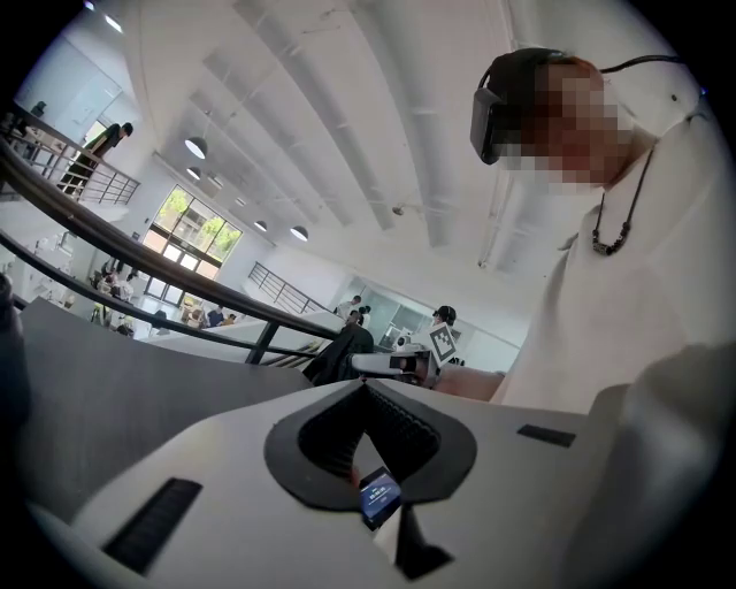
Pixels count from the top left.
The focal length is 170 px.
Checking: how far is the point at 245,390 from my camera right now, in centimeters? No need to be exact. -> 50 cm
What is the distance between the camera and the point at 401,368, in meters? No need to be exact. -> 0.28 m
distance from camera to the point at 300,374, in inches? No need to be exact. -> 35 in
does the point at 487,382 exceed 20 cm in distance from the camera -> yes
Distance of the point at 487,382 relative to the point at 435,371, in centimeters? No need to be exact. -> 13 cm
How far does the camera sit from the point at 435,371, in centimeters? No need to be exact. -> 28 cm
